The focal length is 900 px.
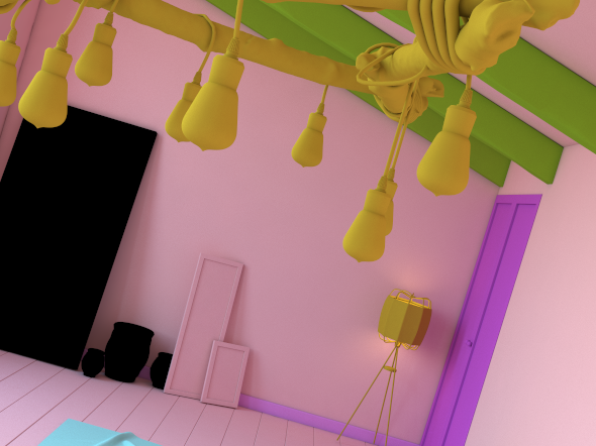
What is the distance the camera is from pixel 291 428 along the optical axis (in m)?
8.08

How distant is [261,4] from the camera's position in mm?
8128

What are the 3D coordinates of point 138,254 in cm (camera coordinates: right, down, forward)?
(-145, 29, 835)

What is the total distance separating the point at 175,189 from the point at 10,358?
203cm

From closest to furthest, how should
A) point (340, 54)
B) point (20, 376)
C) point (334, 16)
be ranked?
1. point (334, 16)
2. point (20, 376)
3. point (340, 54)

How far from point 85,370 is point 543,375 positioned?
13.8ft

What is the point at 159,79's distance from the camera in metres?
8.30

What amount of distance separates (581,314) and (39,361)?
16.1 feet

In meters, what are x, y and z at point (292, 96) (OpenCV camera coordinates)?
(-0.05, -1.16, 8.28)

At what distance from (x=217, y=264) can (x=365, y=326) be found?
1.48m

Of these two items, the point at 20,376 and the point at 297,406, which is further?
the point at 297,406

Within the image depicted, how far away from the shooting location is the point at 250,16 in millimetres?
8133

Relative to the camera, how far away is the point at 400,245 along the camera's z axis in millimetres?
8294

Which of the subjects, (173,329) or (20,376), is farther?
(173,329)

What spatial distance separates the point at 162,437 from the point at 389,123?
11.4ft

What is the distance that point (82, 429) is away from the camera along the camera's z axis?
6.46 meters

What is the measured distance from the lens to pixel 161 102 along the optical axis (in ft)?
27.3

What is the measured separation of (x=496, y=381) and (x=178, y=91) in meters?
3.97

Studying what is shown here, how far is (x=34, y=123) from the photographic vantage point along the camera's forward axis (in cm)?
203

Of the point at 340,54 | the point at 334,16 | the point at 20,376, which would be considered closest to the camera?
the point at 334,16

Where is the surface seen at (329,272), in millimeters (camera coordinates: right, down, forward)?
(298, 465, 8318)

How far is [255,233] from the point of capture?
8.32m
